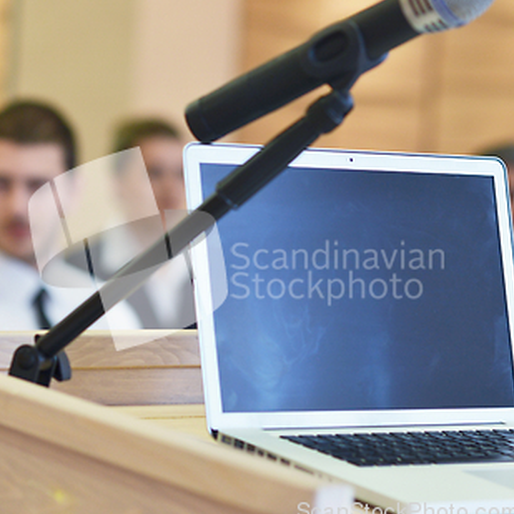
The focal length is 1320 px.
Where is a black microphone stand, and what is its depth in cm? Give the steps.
Pixel: (202, 218)
Opposite edges: (22, 378), (385, 55)
Size in pixels = sqrt((385 - 22)**2 + (378 - 55)**2) = 486 px
Real size ~ 32.2 cm
Distance from the camera = focal length * real size / size in pixels = 1320 * 32.2 / 486 = 87.5 cm
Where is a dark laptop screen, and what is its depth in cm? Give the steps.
Pixel: (361, 295)
Opposite edges: (228, 288), (504, 298)
Size in pixels = sqrt((504 - 228)**2 + (298 - 288)**2) = 276 px
Real size ~ 22.3 cm
Distance from the camera = focal length * real size / size in pixels = 1320 * 22.3 / 276 = 106.7 cm
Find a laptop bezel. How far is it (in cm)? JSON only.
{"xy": [353, 416], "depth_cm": 103.2}
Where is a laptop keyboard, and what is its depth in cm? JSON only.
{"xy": [441, 446], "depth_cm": 97.4}
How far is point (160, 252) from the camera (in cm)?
90.6
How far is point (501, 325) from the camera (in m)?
1.108
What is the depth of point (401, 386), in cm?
105.7
